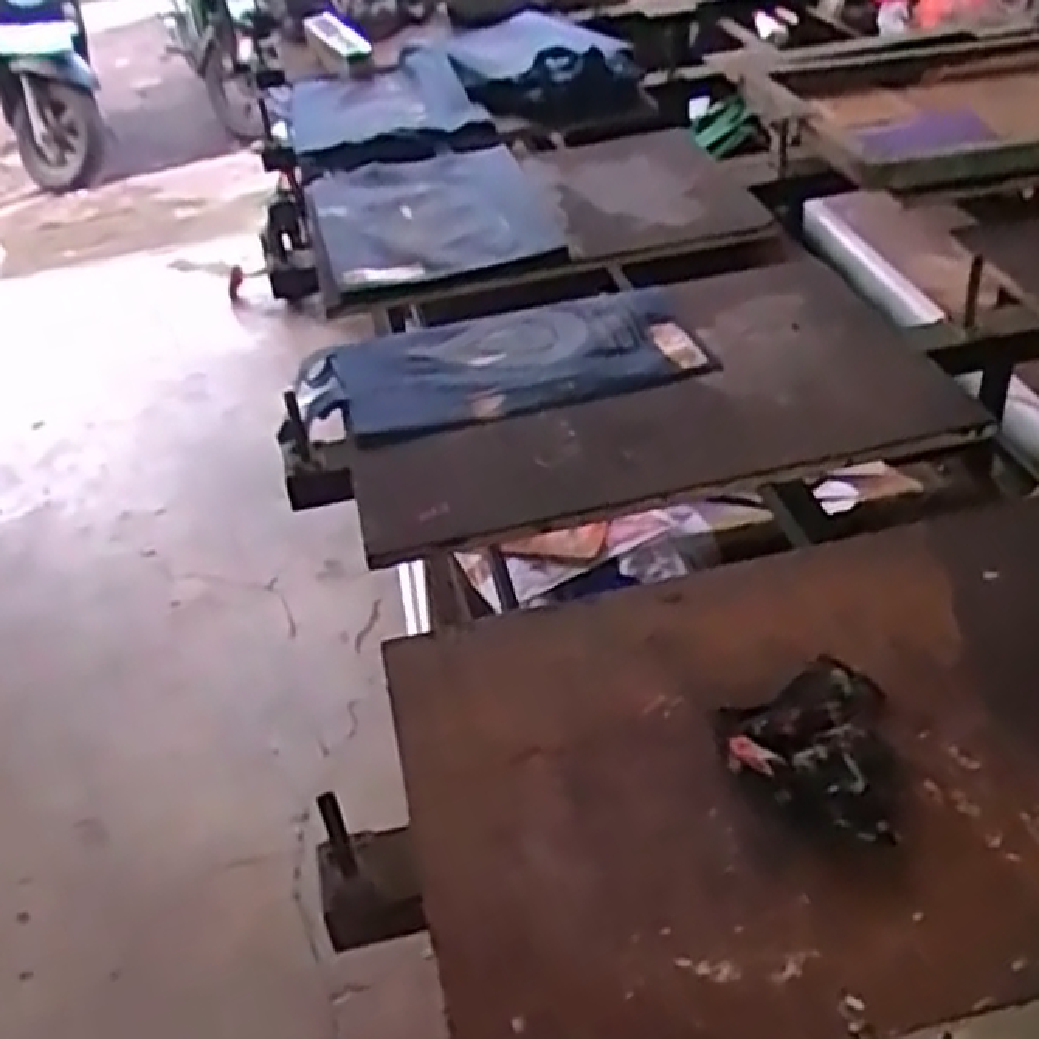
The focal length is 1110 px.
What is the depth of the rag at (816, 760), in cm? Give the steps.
Endpoints: (837, 657), (837, 829)
Physical span ~ 11.7 cm
Span in pixels = 829 - 657 = 172 px
Depth = focal length * physical span / span in pixels = 1110 * 11.7 / 172 = 75.5 cm
